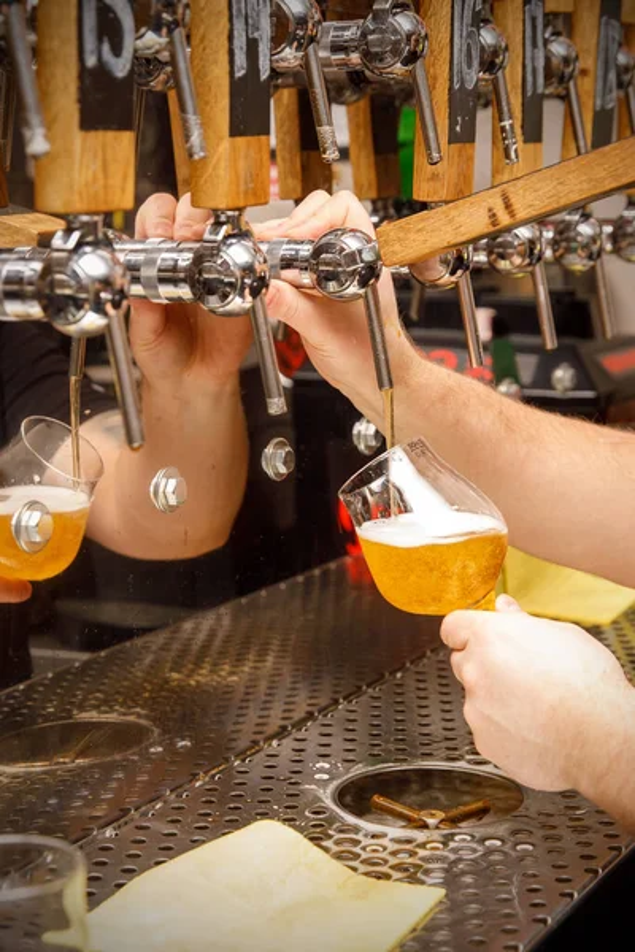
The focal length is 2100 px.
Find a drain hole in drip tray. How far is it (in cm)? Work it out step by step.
Location: (427, 792)
Endpoints: (334, 794), (521, 794)
Span in pixels = 521 - 334 = 187 px
Actual span ≈ 12.0 cm
Distance from the camera = focal length * actual span / span in pixels = 2100 * 12.0 / 187 = 134.8 cm
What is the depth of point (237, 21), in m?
1.16
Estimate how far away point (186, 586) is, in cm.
162.8
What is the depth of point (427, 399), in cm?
157.7
